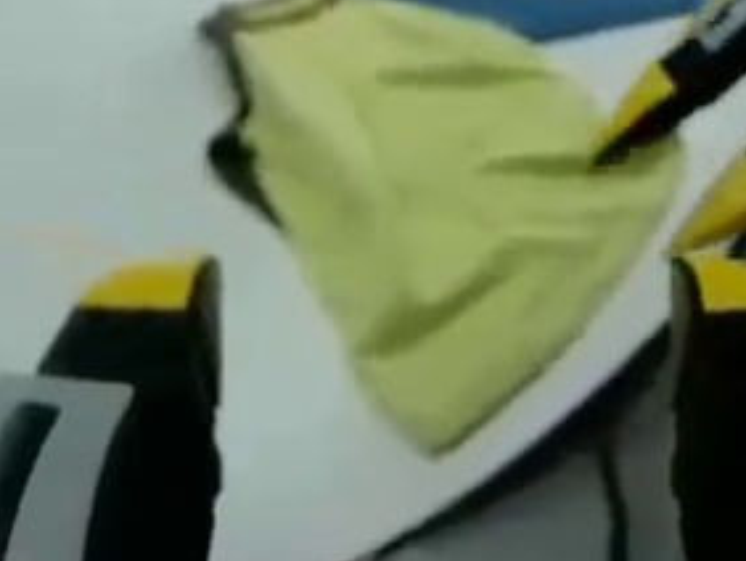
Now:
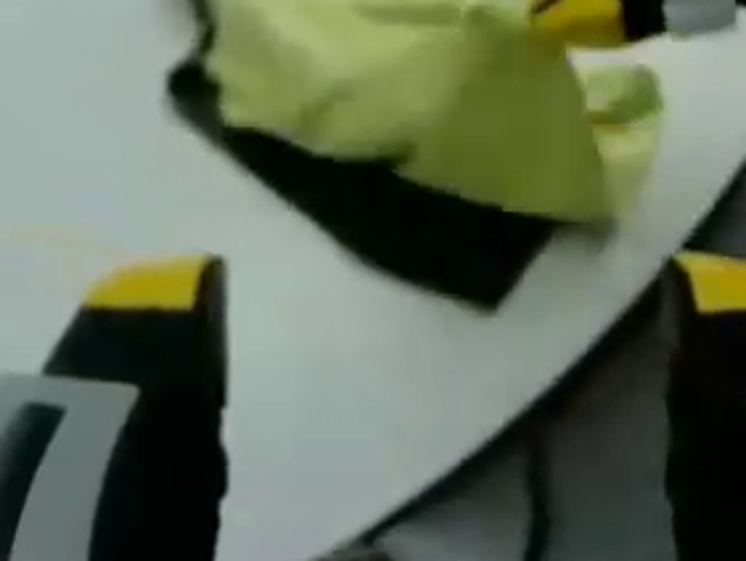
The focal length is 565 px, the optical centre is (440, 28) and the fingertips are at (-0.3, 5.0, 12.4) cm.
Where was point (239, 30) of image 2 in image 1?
[272, 100]
